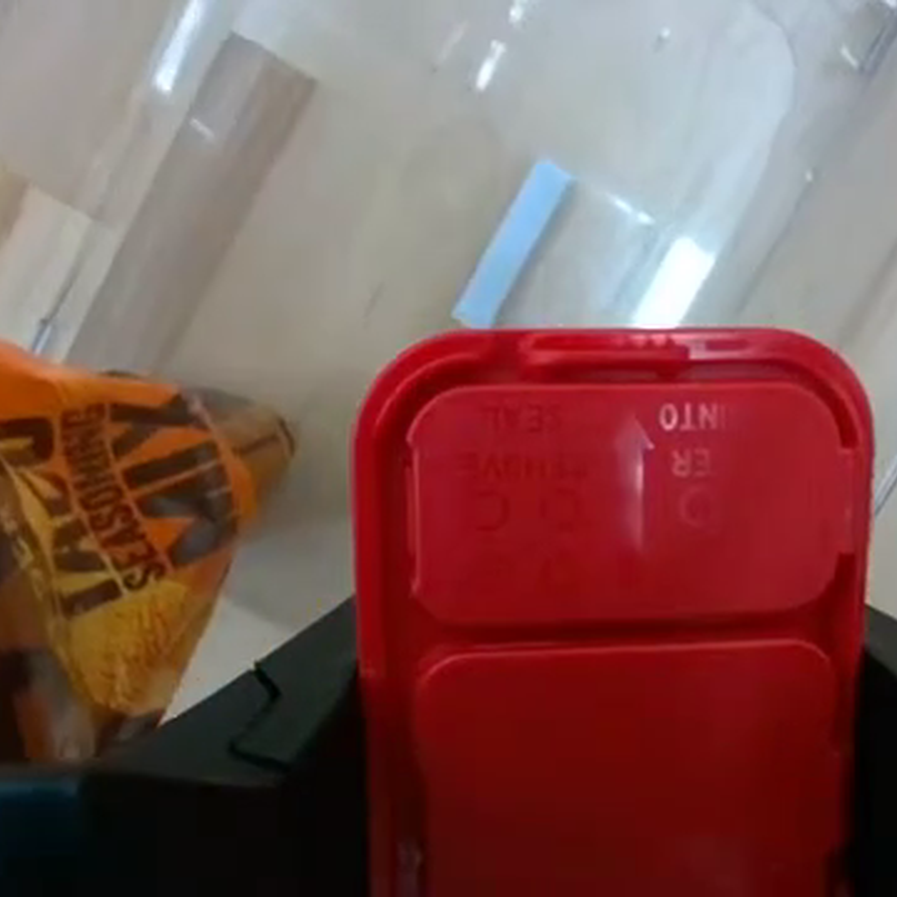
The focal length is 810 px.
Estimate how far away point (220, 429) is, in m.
0.161
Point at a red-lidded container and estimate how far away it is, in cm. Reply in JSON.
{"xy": [611, 474], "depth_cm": 7.0}
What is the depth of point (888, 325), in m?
0.203
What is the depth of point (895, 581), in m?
0.214
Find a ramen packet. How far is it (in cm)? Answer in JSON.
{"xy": [21, 494], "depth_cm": 10.5}
